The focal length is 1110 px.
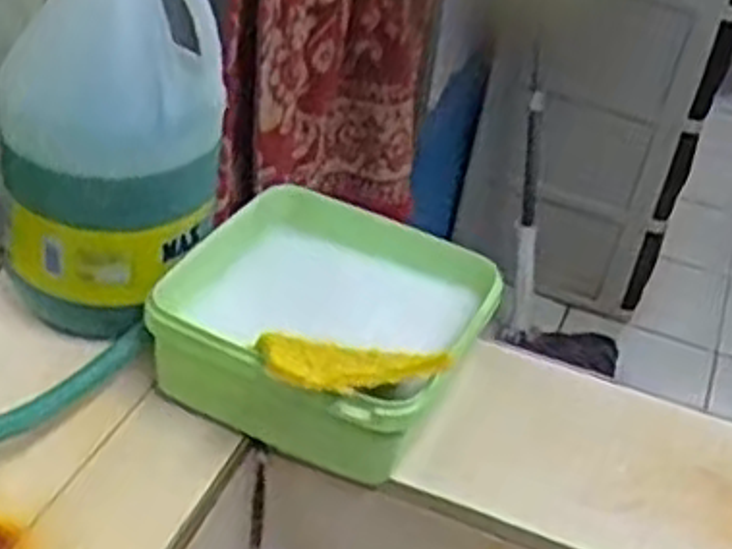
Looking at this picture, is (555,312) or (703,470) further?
(555,312)

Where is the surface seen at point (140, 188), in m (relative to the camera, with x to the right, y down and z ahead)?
(-0.148, -0.056, 0.722)

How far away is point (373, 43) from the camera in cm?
154.1

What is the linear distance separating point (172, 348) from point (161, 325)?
0.76 inches

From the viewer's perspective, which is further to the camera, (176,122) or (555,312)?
(555,312)

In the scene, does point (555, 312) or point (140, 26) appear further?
point (555, 312)

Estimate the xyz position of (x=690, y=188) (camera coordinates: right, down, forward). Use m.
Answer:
(0.821, -0.217, 2.844)

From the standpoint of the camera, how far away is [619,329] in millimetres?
2803

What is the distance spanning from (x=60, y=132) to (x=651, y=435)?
0.463m

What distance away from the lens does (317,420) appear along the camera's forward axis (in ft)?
2.265

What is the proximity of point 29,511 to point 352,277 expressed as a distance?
0.295 meters

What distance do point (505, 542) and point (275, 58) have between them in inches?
25.97

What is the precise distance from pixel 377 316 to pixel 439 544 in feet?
0.600

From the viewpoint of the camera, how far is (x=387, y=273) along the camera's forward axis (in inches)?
32.90

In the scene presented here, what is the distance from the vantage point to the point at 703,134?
8.469ft

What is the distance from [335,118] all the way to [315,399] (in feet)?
3.145

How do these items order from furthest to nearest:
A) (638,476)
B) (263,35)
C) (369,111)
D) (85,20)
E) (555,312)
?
(555,312)
(369,111)
(263,35)
(638,476)
(85,20)

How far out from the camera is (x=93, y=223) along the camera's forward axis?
0.743m

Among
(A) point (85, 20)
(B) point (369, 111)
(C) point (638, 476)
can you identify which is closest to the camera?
(A) point (85, 20)

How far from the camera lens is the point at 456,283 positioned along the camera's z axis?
0.828 metres

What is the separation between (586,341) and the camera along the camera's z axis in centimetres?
277.9

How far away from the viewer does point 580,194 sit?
9.230 ft

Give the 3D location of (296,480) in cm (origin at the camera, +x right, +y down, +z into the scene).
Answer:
(-4.7, 14.0, 75.4)
